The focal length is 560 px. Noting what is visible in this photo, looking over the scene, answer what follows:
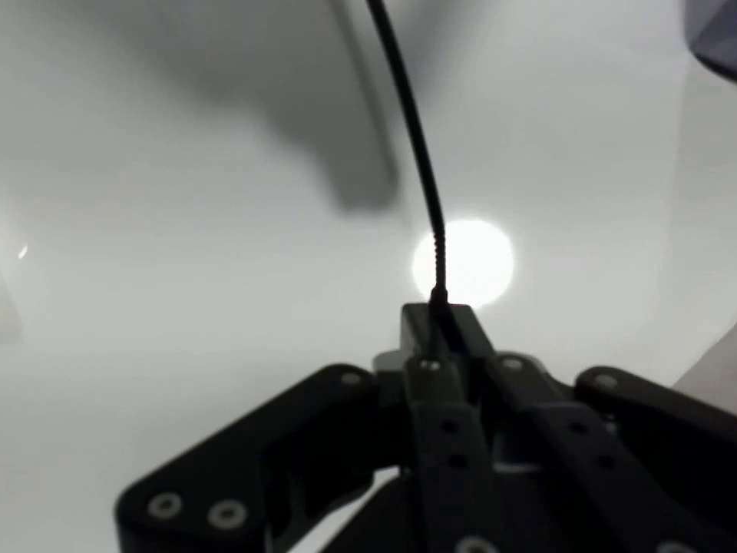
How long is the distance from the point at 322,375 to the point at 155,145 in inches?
4.08

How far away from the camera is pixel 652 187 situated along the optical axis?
8.11 inches

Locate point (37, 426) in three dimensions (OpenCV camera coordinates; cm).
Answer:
(-14.2, 6.5, 23.6)

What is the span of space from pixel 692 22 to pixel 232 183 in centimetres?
15.2

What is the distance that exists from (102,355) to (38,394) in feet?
0.12

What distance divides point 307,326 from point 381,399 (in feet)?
0.34

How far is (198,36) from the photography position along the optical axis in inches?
6.40

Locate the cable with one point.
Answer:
(414, 124)

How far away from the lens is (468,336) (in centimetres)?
14.6

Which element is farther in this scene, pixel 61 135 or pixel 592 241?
pixel 592 241

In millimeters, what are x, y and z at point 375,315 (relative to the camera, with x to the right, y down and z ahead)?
(3, 15, 223)

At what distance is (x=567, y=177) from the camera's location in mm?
200

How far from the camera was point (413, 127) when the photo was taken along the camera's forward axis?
0.601 ft

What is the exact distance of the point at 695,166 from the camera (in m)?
0.20

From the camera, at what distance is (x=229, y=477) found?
90 millimetres

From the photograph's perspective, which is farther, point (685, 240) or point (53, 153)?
point (685, 240)

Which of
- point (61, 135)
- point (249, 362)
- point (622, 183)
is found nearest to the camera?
point (61, 135)

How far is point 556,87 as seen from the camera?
0.600 ft
